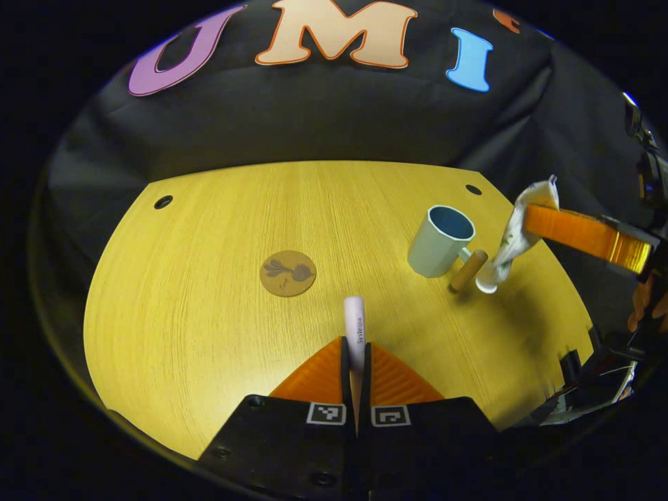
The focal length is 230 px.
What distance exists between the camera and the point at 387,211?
1.386 feet

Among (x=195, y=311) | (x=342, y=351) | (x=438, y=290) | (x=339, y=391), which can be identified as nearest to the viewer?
(x=339, y=391)

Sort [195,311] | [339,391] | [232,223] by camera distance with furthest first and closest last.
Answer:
[232,223] → [195,311] → [339,391]

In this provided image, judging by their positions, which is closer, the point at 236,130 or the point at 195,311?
the point at 195,311

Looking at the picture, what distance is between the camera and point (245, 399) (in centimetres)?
6.5

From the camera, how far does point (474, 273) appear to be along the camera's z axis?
0.24 meters

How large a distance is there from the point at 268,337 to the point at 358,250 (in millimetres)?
199

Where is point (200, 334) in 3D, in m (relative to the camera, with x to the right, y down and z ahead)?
(-0.178, 0.121, 0.235)

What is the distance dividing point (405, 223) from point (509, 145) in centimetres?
54.6

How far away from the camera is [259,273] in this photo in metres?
0.30

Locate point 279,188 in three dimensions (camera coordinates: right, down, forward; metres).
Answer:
(-0.124, -0.156, 0.468)

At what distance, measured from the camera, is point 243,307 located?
27.0 cm

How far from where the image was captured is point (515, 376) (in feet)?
0.63

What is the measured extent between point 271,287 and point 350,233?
0.17 m

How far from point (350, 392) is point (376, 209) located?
1.275 ft

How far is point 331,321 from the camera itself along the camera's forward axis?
0.26 m

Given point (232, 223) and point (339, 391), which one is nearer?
point (339, 391)

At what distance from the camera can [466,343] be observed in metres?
0.24

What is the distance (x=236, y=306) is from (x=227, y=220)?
0.663 ft

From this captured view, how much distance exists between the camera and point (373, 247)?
13.95 inches

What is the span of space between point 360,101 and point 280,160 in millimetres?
268

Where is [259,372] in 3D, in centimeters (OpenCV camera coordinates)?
(-9.0, 15.7, 21.1)

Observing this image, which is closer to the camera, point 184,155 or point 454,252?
point 454,252
